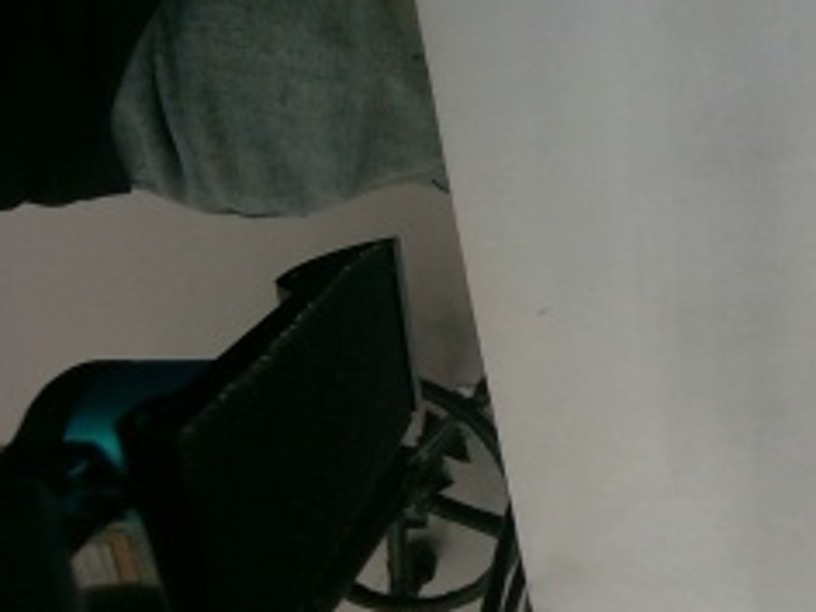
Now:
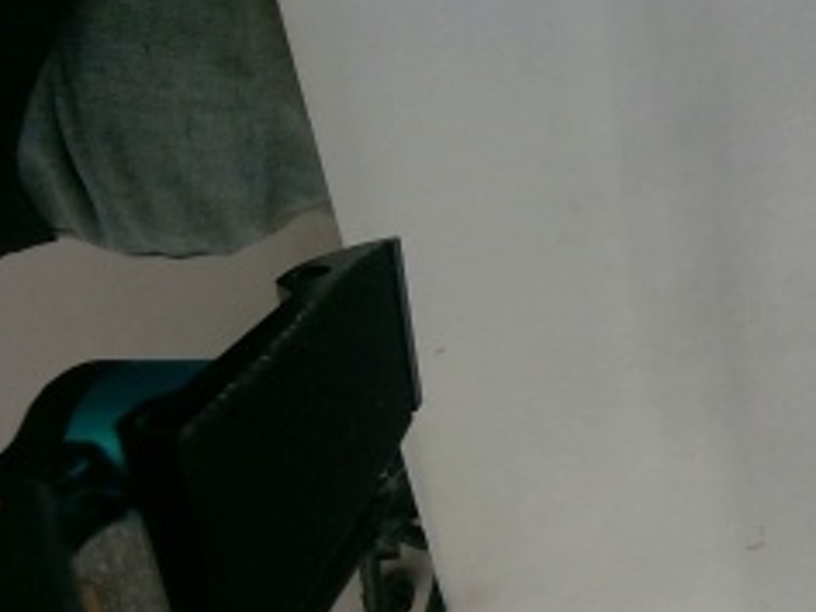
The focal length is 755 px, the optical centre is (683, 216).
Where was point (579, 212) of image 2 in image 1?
[706, 200]
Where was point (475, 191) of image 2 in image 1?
[601, 174]
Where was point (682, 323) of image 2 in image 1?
[803, 319]
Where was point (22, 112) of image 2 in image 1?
[122, 69]
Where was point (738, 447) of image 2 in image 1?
out of view
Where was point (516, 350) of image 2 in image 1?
[629, 338]
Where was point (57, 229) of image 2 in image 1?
[133, 181]
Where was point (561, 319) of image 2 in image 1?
[678, 309]
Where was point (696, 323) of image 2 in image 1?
out of view
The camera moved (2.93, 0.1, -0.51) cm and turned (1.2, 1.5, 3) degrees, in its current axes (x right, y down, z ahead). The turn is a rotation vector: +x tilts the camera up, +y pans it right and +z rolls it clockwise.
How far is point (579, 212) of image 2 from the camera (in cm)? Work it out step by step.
In image 1: (706, 200)
Lens distortion: small
Corrected for the turn = (706, 200) rotated by (-1.2, -1.5, -3) degrees = (686, 215)
Disparity in x = 686 - 579 = 107 px
Pixels from centre = 686 - 683 = 3 px
Depth = (focal length * move right - pixels from centre * move ahead) / disparity = (755 * 2.93 - 3 * (-0.51)) / 107 = (2212.15 - (-1.53)) / 107 = 2213.68 / 107 = 20.7 cm
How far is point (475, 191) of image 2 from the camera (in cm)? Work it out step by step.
In image 1: (601, 174)
Lens distortion: small
Corrected for the turn = (601, 174) rotated by (-1.2, -1.5, -3) degrees = (579, 195)
Disparity in x = 579 - 475 = 104 px
Pixels from centre = 579 - 683 = -104 px
Depth = (focal length * move right - pixels from centre * move ahead) / disparity = (755 * 2.93 - (-104) * (-0.51)) / 104 = (2212.15 - 53.04) / 104 = 2159.11 / 104 = 20.8 cm
